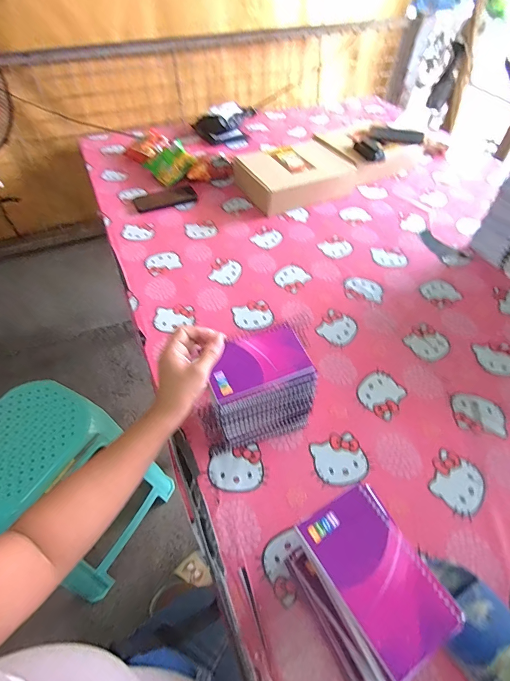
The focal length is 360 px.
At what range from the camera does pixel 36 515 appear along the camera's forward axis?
35.6 cm

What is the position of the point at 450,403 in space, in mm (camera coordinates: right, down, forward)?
(322, 105, 587)

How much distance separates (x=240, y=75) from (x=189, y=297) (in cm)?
106.6

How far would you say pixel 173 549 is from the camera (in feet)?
3.887

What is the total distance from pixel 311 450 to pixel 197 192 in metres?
0.805

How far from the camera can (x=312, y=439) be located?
0.542m

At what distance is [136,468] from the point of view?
39.8cm

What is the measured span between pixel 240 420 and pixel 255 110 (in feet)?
4.104

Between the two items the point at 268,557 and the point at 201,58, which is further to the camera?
the point at 201,58

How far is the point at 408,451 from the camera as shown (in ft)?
1.755

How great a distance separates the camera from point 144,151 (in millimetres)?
1085

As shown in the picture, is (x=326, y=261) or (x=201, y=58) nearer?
(x=326, y=261)

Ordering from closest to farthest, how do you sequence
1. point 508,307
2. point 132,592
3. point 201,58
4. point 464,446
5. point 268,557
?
point 268,557 → point 464,446 → point 508,307 → point 132,592 → point 201,58

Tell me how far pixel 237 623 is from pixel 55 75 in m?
1.479

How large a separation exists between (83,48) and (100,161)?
0.339m

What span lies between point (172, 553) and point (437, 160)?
5.119ft

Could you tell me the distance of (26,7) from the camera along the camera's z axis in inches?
39.31

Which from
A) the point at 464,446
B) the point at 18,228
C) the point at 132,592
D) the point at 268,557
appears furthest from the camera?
the point at 18,228

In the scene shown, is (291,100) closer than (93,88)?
No

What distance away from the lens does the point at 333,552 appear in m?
0.320

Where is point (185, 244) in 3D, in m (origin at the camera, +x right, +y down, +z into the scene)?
(-0.167, -0.227, 0.854)

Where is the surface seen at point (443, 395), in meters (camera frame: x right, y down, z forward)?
(0.317, 0.093, 0.598)

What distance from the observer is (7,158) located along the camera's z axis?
1.199 meters
